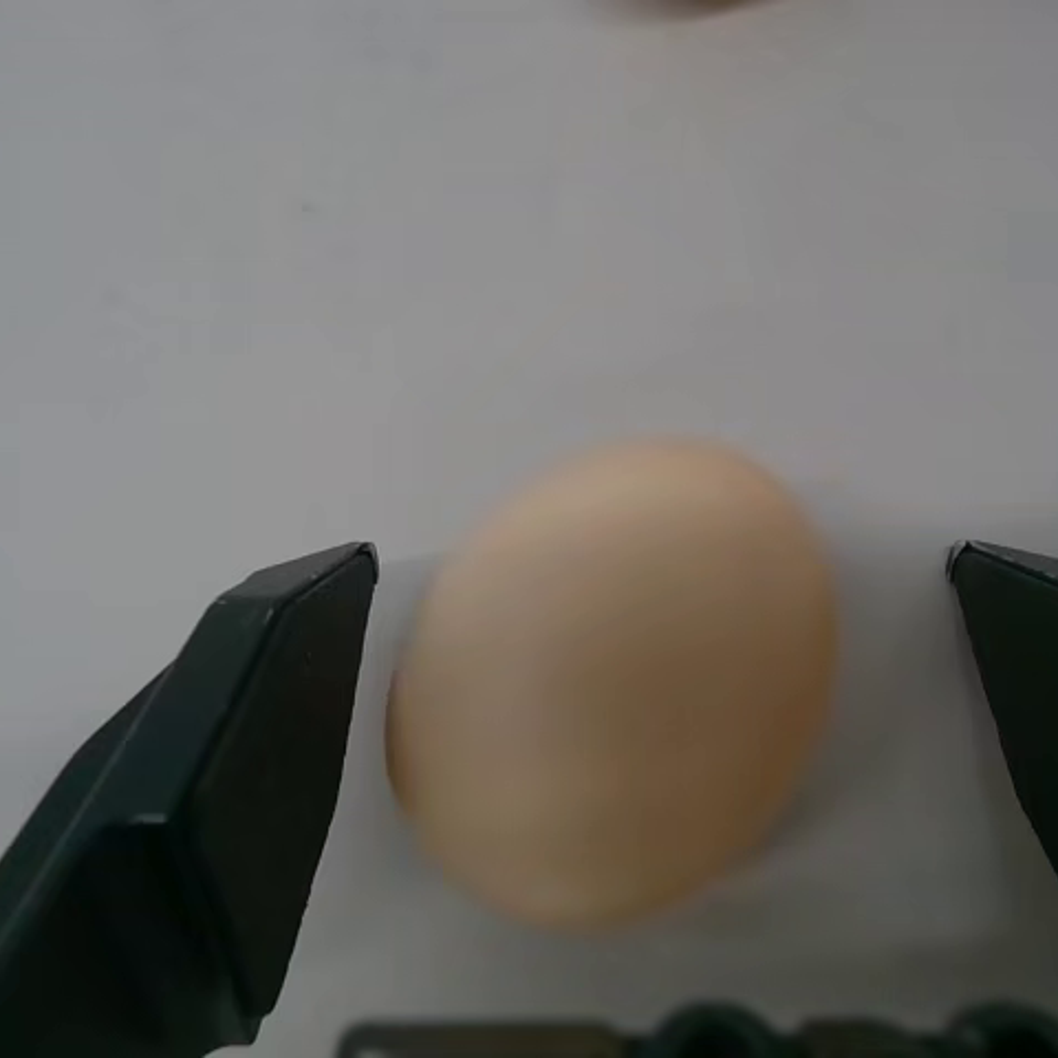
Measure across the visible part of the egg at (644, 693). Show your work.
Real size ≈ 4.1 cm
Edges: (430, 587), (801, 772)
Size in pixels = √((801 - 430)² + (772 - 587)²) = 415 px
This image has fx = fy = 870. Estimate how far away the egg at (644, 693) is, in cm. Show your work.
Distance from the camera = focal length × real size / size in pixels = 870 × 4.1 / 415 = 8.6 cm
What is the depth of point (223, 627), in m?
0.073
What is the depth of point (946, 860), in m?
0.089
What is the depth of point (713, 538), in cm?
8.2
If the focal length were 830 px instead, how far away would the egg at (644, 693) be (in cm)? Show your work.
Distance from the camera = focal length × real size / size in pixels = 830 × 4.1 / 415 = 8.2 cm
